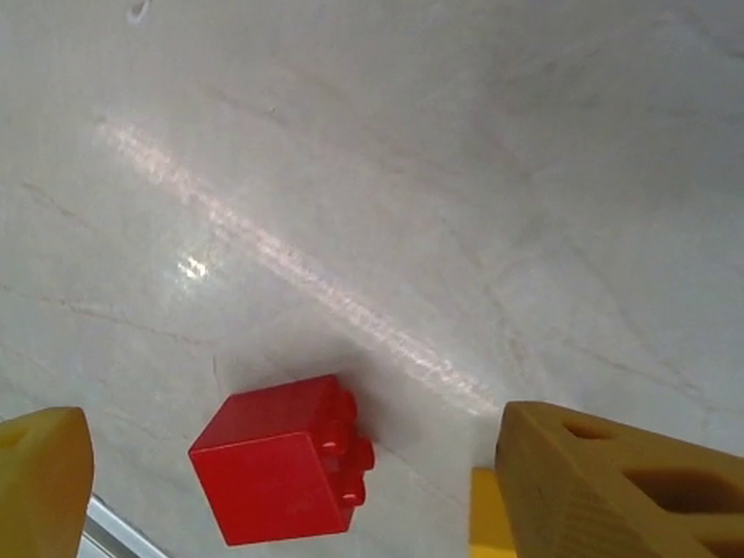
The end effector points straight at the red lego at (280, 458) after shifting 0.2 cm to the left and 6.3 cm down.
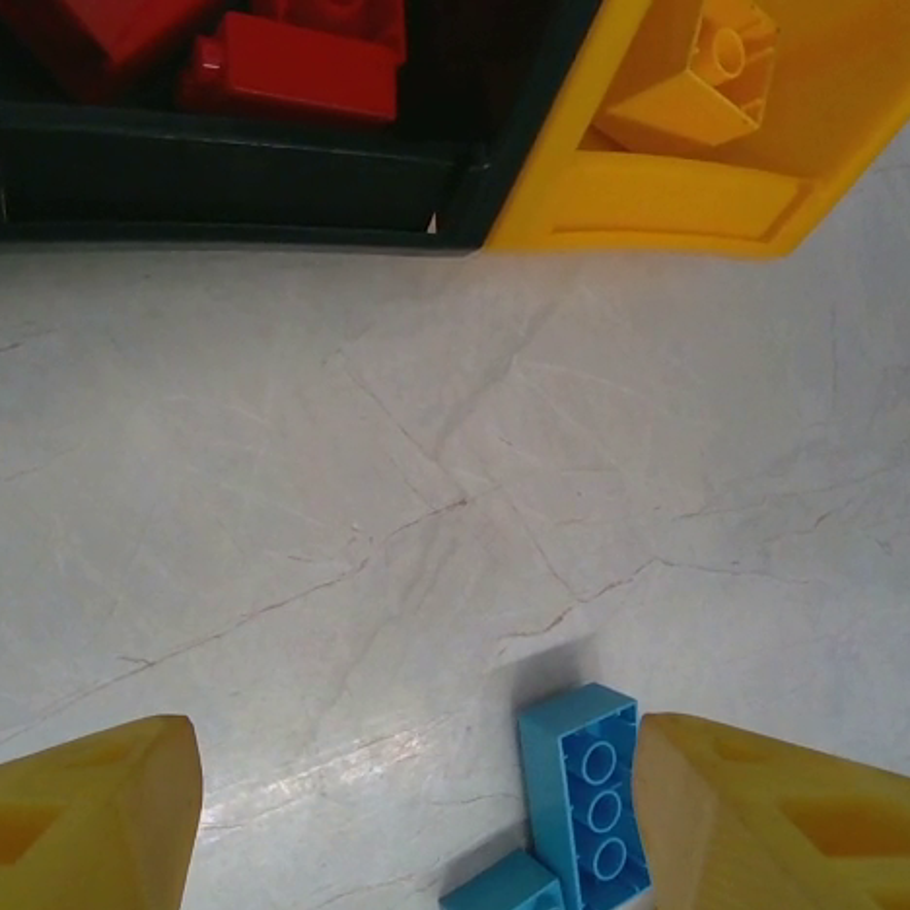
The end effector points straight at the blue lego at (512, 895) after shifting 3.0 cm to the right and 13.8 cm down.
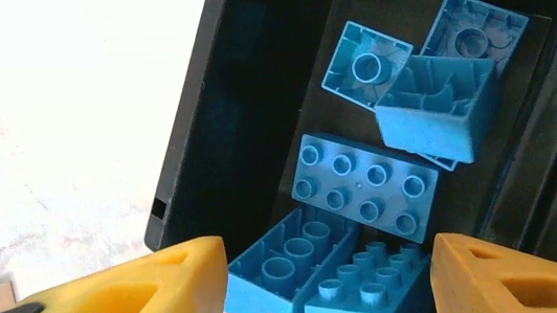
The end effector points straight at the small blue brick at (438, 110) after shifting 3.8 cm to the right and 0.8 cm up.
